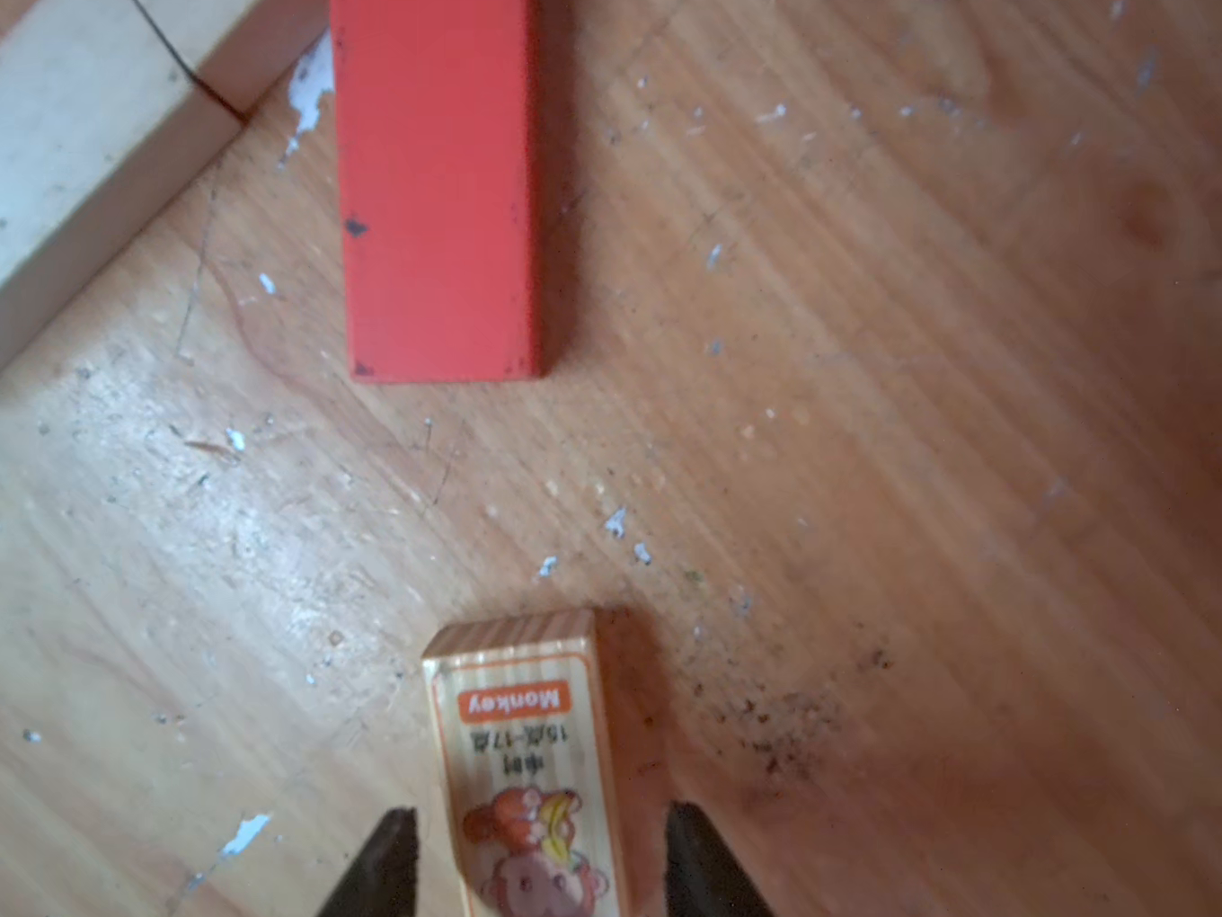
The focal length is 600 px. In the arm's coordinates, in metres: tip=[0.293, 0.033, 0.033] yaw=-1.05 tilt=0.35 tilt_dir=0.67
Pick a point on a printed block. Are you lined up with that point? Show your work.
Printed block: pixel (534, 792)
Going straight down, the gripper lands at: (550, 819)
Gap right in the picture: about -0.002 m
Gap up in the picture: about 0.004 m
Picture right, in the arm's axes = (cos(yaw), sin(yaw)) = (cos(-1.05), sin(-1.05)) = (0.498, -0.867)
Picture up, in the arm's axes = (-sin(yaw), cos(yaw)) = (0.867, 0.498)
Move = gap right * picture right + gap up * picture up = -0.002 * (0.498, -0.867) + 0.004 * (0.867, 0.498) = (0.002, 0.004) m
New position = tip + move = (0.293, 0.033) + (0.002, 0.004) = (0.295, 0.037) m
Length of the move = sqrt(0.002^2 + 0.004^2) = 0.004 m
Lined up (within 0.02 m)? 0.004 < 0.02, so yes
